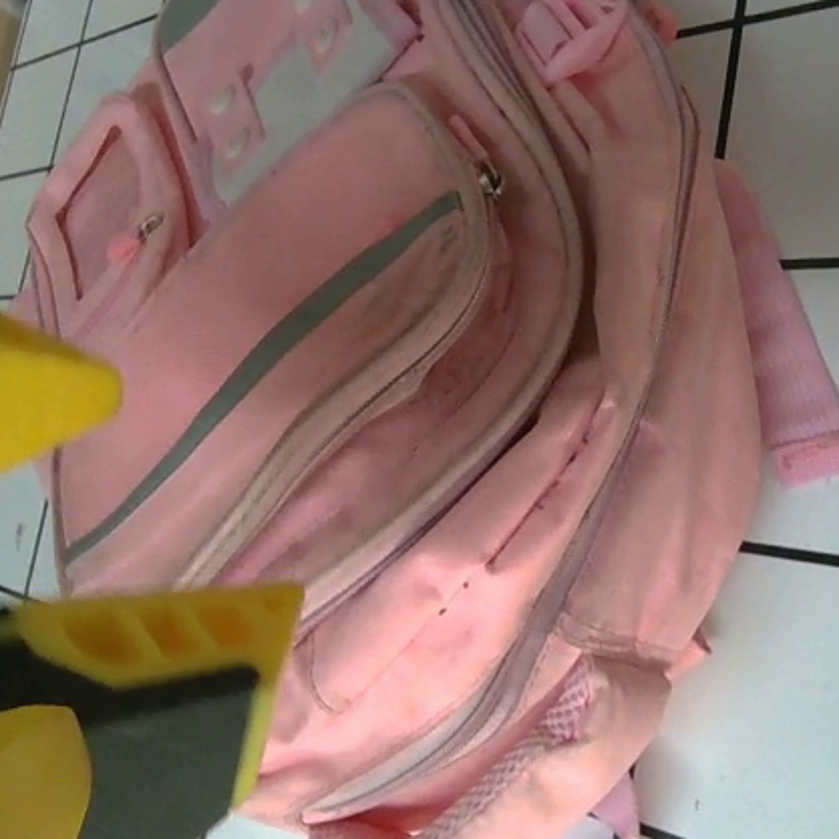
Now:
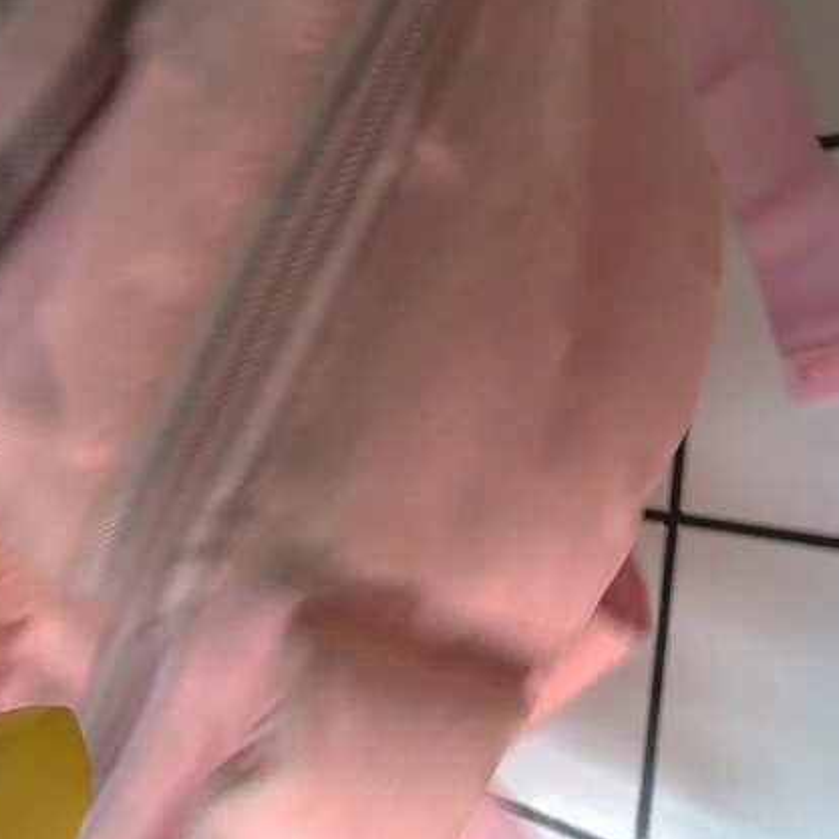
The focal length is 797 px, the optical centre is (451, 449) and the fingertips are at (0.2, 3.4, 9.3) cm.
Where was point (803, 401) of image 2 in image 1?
[786, 482]
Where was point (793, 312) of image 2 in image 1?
[777, 416]
